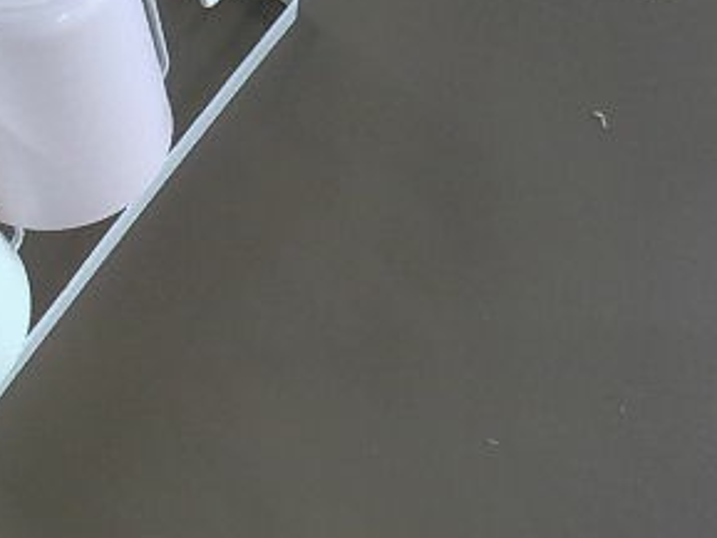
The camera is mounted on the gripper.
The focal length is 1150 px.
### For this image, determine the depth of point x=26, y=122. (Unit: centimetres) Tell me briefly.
The depth is 31.3 cm.

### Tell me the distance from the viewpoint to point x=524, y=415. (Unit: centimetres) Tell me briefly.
Roughly 44.2 cm.

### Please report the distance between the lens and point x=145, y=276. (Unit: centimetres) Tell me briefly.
It's about 44.1 cm away.

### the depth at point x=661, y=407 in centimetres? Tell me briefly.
44.9 cm.

